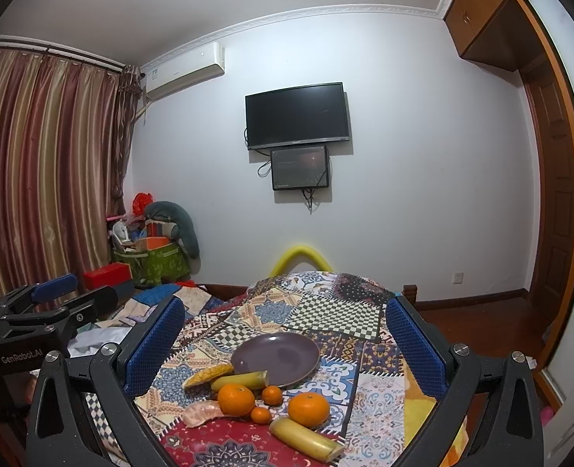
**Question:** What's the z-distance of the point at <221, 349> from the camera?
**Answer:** about 0.52m

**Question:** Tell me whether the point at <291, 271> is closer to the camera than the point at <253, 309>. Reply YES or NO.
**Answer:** NO

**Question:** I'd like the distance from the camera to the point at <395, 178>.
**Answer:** about 1.50m

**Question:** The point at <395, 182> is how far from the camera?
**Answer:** about 1.50m

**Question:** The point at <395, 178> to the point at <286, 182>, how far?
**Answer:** about 0.76m

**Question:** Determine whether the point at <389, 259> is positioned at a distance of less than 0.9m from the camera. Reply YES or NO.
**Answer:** NO

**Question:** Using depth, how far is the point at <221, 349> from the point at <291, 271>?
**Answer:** about 1.27m

